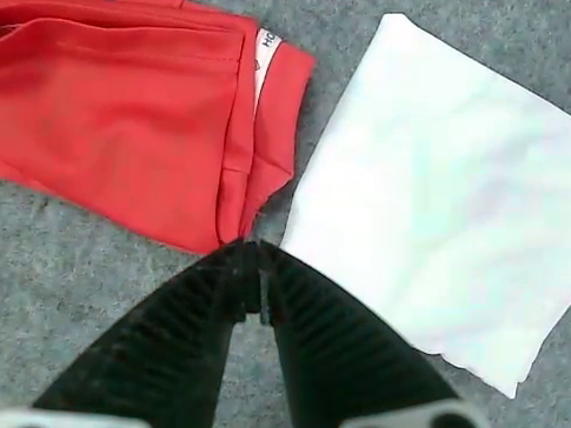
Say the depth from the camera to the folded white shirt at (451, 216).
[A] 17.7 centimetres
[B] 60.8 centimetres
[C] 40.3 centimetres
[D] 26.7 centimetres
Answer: D
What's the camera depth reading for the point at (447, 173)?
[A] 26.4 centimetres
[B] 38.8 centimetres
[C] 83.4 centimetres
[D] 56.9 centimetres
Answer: A
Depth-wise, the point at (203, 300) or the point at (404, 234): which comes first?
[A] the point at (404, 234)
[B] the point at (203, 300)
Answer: B
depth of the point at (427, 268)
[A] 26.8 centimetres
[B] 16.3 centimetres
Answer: A
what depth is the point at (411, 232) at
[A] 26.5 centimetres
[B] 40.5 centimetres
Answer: A
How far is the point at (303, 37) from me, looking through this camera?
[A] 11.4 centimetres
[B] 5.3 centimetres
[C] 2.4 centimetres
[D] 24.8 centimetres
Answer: D
